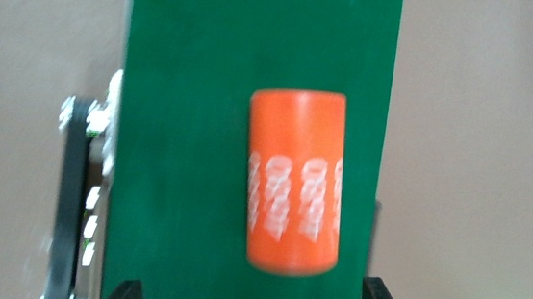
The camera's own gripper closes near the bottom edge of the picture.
gripper to the orange cylinder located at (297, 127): go left or go right? Tell me briefly.
=> The orange cylinder is positioned to the gripper's right.
How far should I advance the hand so its fingertips are level with the orange cylinder? Use a full sentence.
=> Counting only the direction the gripper points, the orange cylinder is ahead of the jaw tips by 1.6 centimeters.
Teleop question: on the wrist feed, do I drive up or down to aim at the orange cylinder? Use a full sentence.
=> In my own camera frame, to point at the orange cylinder I have to go up.
